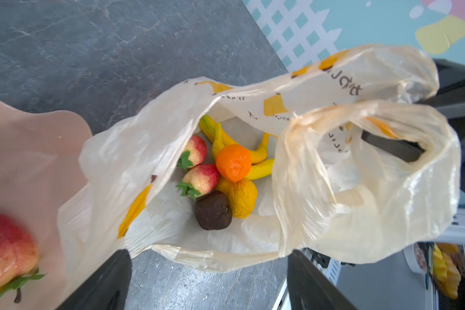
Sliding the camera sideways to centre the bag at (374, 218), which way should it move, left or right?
right

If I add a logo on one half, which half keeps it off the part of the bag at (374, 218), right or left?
left

